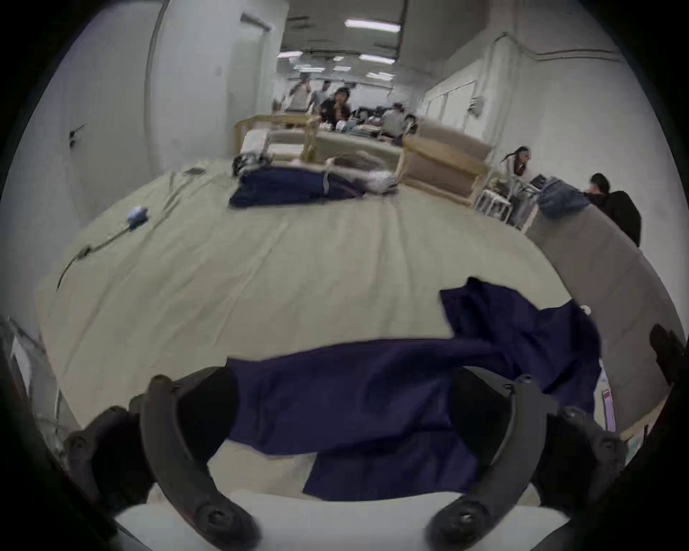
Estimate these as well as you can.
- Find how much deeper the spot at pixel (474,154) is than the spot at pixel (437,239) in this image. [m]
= 0.321
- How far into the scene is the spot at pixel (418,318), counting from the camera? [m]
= 0.305
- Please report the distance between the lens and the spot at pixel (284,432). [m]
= 0.151
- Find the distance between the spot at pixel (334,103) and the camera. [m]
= 2.268
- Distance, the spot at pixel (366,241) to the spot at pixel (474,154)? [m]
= 0.964
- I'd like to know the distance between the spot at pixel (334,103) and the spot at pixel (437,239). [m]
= 3.011
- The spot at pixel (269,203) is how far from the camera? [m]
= 0.478
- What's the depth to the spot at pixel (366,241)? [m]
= 0.426
